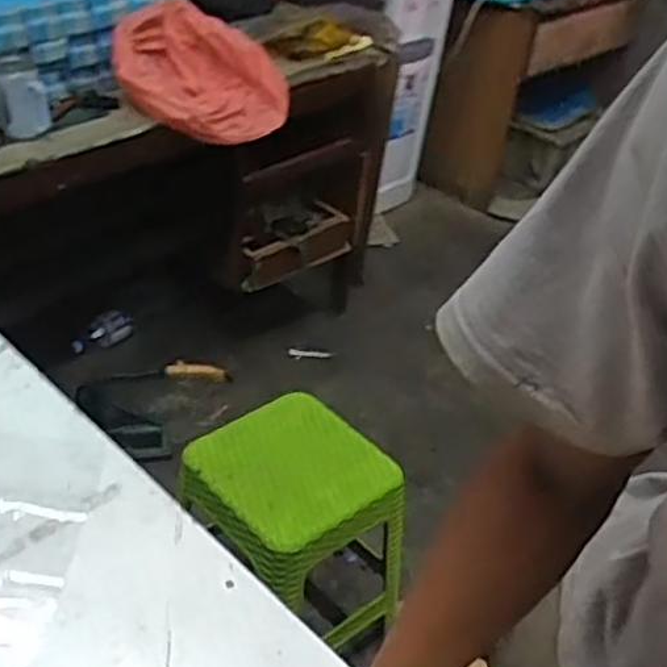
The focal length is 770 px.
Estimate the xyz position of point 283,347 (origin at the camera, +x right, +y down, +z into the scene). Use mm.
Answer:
(-150, 50, 2275)

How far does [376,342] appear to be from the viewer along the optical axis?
2302 mm

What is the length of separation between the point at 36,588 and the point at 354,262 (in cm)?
209.9

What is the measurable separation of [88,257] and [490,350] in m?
1.70

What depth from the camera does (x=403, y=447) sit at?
74.44 inches

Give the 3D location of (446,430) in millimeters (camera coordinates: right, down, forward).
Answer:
(276, 248, 1937)

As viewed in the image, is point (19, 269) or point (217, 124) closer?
point (217, 124)

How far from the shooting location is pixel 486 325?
41.4 cm

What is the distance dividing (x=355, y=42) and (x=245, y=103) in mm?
460

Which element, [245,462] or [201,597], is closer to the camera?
[201,597]

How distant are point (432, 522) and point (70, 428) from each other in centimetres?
101.3

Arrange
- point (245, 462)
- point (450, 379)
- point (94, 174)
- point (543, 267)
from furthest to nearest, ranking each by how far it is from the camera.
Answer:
point (450, 379) > point (94, 174) > point (245, 462) > point (543, 267)

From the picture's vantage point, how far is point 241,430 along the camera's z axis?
1.34 metres

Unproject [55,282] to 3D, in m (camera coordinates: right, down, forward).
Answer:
(-0.713, -0.127, 1.969)

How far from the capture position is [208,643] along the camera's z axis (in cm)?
77.2

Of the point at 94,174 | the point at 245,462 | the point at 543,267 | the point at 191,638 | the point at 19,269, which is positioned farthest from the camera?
the point at 19,269

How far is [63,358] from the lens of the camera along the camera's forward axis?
2.23m

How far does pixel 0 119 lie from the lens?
151.4 cm

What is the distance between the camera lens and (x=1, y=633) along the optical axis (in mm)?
748

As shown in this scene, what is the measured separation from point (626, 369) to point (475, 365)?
80 mm

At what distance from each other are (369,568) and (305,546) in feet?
1.93

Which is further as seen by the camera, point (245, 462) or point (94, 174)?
point (94, 174)

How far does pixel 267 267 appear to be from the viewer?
6.901 feet
